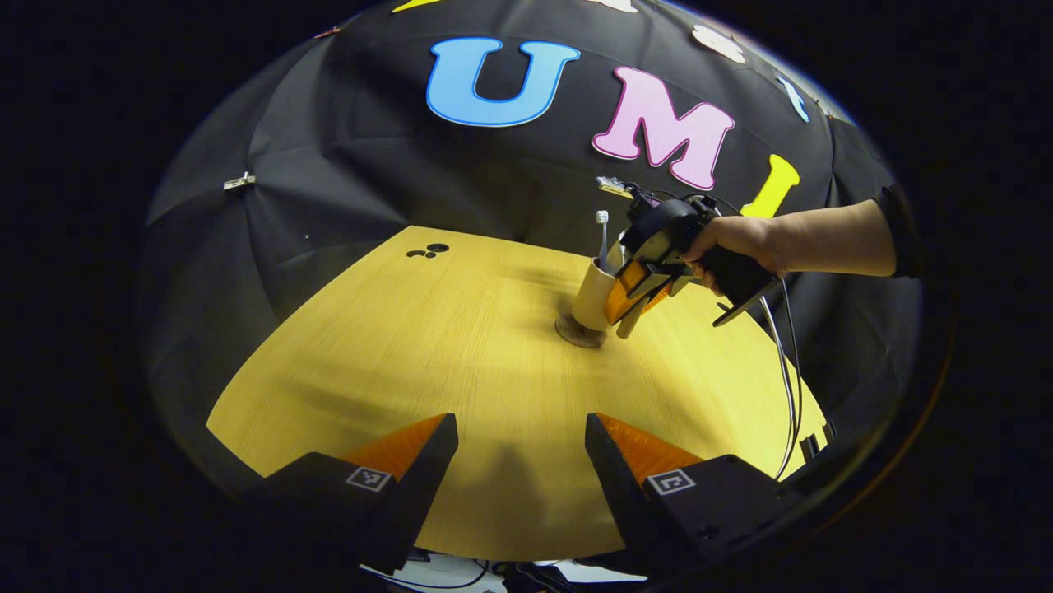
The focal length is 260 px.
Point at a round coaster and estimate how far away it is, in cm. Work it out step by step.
Pixel: (582, 336)
Edges: (556, 321), (601, 344)
Size in the image = √((601 - 556)² + (344 - 321)²) = 51 px
True size ≈ 8.3 cm
Depth = focal length · true size / size in the image = 260 · 8.3 / 51 = 42.3 cm
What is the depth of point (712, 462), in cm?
6.9
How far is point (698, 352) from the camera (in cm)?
42.2
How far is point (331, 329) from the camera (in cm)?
29.5
